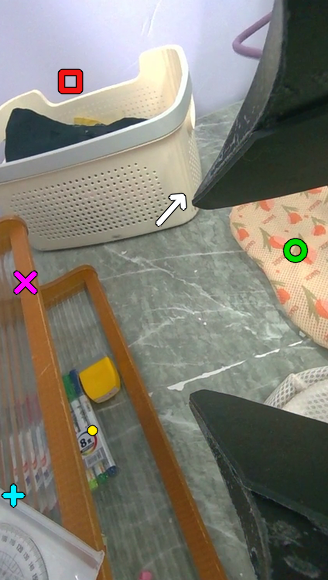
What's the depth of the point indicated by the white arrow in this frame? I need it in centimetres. The point indicated by the white arrow sits about 52 cm away.
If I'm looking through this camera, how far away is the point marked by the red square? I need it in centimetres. Around 71 cm.
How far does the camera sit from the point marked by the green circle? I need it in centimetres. Somewhere near 43 cm.
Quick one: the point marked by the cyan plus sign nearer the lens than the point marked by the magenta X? yes
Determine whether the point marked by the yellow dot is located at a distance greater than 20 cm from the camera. yes
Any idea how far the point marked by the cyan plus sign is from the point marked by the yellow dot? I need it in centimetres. Straight line: 14 cm.
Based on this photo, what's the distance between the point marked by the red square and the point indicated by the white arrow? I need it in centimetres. Best guess: 43 cm.
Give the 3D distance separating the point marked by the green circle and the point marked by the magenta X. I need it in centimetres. The distance is about 33 cm.
